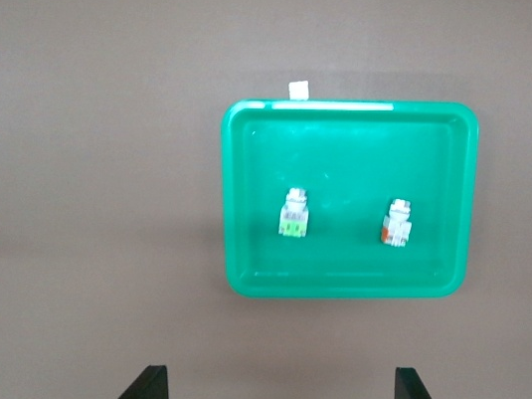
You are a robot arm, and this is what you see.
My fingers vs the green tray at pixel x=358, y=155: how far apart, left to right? 8.0 cm to the right, approximately.
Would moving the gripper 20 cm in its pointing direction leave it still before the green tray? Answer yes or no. Yes.
